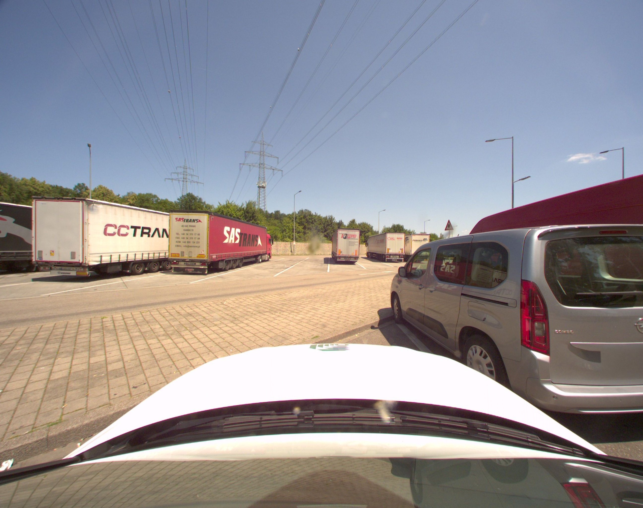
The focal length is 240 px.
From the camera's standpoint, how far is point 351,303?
6.57m

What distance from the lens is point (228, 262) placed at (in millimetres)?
18148

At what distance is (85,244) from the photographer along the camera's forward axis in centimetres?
1146

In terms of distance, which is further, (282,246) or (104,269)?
(282,246)

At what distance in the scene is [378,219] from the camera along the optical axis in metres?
68.6

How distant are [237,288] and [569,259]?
393 inches

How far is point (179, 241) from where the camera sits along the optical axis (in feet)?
49.2

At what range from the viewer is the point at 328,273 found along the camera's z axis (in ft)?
57.5

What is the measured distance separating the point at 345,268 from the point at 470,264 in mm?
19533

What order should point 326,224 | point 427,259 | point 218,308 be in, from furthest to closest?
point 326,224, point 218,308, point 427,259

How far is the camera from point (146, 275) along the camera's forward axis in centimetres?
1480

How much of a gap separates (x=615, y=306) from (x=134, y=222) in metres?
18.5

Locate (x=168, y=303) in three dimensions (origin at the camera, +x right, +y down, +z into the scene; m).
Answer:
(-4.56, 1.47, 6.97)

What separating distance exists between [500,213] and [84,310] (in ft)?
36.0

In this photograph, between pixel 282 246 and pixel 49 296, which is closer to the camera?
pixel 49 296

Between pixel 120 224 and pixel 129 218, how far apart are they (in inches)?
25.9

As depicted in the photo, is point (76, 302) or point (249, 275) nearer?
point (76, 302)

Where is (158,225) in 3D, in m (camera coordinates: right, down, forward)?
(-11.26, -1.83, 16.20)

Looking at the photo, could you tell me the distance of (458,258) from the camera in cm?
297

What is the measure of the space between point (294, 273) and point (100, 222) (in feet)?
36.1

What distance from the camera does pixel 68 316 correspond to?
5703mm

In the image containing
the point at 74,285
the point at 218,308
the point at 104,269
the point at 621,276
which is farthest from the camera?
the point at 104,269

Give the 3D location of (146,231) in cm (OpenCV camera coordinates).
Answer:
(-1130, -129, 1515)
